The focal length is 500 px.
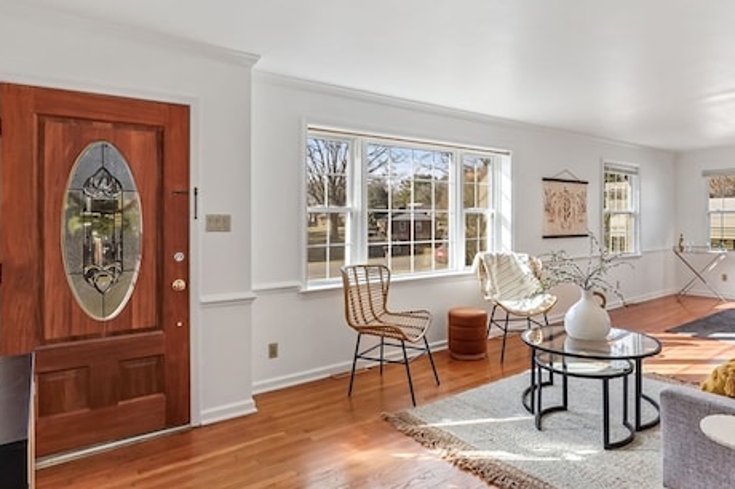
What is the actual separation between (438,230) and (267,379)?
6.95 feet

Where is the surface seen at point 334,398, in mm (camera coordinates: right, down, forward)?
(-218, 1089, 3616)

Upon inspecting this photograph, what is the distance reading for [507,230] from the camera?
209 inches

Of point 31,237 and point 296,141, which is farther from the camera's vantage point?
point 296,141

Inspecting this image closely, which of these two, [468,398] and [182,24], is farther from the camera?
[468,398]

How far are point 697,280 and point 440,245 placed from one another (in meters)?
5.19

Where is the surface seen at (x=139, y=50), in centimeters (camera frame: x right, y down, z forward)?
(-129, -112, 293)

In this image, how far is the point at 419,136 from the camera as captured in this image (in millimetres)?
4519

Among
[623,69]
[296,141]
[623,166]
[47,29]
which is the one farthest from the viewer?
[623,166]

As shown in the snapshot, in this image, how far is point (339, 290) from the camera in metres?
4.15

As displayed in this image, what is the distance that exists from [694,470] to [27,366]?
2510mm

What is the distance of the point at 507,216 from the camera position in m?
5.29

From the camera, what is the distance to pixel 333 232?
4220mm

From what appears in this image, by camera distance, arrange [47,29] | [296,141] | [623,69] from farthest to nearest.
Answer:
[296,141]
[623,69]
[47,29]

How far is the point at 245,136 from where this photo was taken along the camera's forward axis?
3.32 meters

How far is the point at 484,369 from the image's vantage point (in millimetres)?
4158

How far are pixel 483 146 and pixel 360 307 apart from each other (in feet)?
7.36

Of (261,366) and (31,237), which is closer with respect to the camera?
(31,237)

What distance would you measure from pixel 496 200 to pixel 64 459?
4213 millimetres

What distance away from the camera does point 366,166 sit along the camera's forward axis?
4298mm

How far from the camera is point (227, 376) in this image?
11.0 ft

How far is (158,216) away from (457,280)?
113 inches

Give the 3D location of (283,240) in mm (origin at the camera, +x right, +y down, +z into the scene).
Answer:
(-625, -38, 3861)
